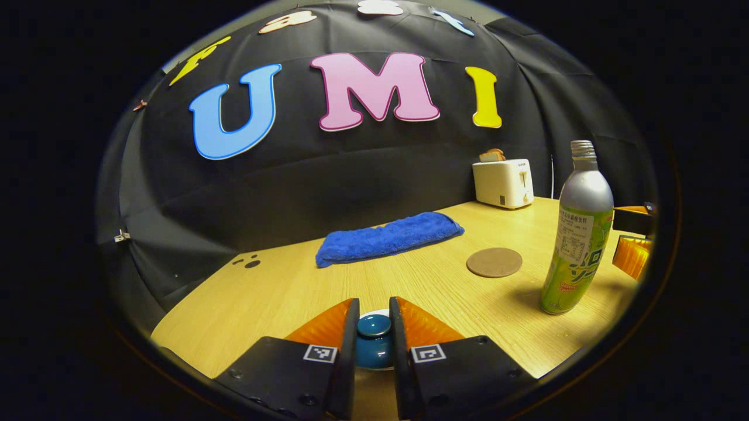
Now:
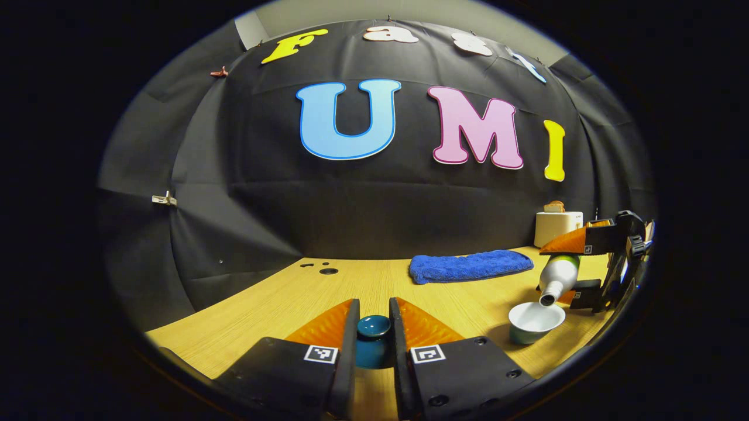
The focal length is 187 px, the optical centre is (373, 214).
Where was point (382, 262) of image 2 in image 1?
[301, 245]
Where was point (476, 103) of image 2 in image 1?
[371, 61]
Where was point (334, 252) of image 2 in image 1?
[260, 243]
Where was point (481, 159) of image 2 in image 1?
[380, 116]
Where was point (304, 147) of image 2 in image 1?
[200, 153]
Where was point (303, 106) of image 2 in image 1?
[195, 116]
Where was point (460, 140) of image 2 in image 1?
[351, 102]
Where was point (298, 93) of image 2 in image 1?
[191, 105]
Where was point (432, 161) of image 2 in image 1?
[320, 132]
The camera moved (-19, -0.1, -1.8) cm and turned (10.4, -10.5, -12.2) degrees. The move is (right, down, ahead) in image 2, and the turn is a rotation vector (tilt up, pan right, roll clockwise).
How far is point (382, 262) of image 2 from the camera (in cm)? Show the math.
In image 1: (301, 245)
Lens distortion: too large to triangulate
Depth by eye ≈ 60.9 cm
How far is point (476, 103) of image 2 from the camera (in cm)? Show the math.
In image 1: (371, 61)
Lens distortion: too large to triangulate
Depth by eye ≈ 47.8 cm
